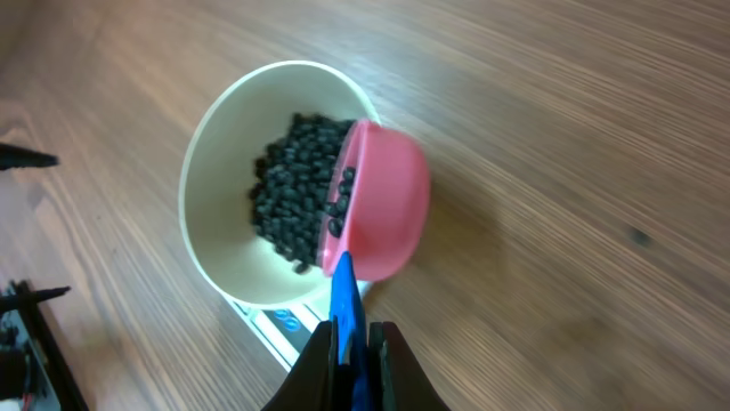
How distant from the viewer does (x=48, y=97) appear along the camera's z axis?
0.605 meters

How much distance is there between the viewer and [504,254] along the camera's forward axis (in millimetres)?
272

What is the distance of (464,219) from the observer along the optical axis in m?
0.288

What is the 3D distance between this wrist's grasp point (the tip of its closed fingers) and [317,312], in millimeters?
219

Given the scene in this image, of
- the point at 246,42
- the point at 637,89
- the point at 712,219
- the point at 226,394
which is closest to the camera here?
the point at 712,219

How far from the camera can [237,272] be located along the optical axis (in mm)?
277

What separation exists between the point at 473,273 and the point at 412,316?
60 millimetres

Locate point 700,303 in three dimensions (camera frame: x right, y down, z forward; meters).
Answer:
(0.204, 0.059, 0.220)

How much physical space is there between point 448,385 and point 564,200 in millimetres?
159

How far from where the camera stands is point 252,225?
0.316 metres

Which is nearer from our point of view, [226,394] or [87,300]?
[226,394]

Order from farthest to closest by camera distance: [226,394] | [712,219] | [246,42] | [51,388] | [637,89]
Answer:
[51,388] → [246,42] → [226,394] → [637,89] → [712,219]

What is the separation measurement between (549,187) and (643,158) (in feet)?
0.196

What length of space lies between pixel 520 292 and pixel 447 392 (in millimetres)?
92

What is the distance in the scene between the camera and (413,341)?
291 millimetres

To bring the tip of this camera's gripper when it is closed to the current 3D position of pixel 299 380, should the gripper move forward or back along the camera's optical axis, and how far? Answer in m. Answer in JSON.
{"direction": "back", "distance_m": 0.031}

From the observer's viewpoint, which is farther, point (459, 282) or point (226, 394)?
point (226, 394)

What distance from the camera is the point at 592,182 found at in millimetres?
254

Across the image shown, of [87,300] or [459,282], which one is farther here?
[87,300]

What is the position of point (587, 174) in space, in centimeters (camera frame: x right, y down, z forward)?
(15.8, -2.1, 25.6)

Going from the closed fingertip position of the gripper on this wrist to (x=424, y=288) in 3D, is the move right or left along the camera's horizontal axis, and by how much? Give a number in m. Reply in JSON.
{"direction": "right", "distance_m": 0.051}

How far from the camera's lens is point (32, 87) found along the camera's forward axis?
635 millimetres

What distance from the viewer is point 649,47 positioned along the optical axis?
0.250m

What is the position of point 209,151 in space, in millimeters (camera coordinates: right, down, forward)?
(-120, -42, 292)

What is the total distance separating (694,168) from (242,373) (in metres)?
0.398

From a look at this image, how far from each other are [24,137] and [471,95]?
73.9cm

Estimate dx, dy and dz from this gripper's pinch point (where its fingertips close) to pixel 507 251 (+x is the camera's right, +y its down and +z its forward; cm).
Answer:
(10.7, 0.0, 17.6)
